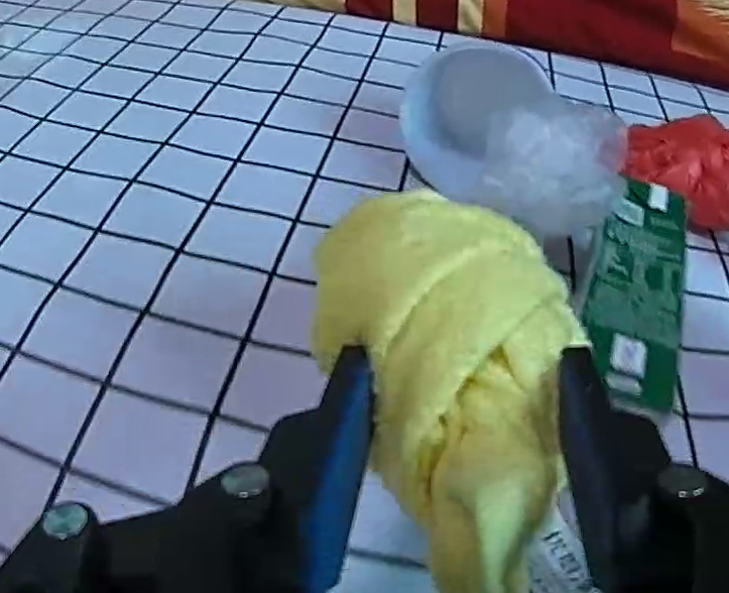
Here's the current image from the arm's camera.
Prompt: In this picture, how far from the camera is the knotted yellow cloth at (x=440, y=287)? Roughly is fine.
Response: That's 115mm.

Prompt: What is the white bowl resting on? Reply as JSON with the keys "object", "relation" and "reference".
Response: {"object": "white bowl", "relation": "on", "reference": "surface with a black grid pattern"}

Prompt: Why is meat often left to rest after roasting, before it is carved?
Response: Resting helps the meat keep more of its juices when it is cut.

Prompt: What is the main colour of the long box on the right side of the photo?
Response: Green

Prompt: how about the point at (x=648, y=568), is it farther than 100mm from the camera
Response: No.

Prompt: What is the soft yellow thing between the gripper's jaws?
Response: It is a bundled-up yellow cloth.

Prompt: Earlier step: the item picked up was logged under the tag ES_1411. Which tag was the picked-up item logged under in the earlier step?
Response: It was logged under the tag ES_1411.

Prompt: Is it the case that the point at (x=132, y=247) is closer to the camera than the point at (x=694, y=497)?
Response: No.

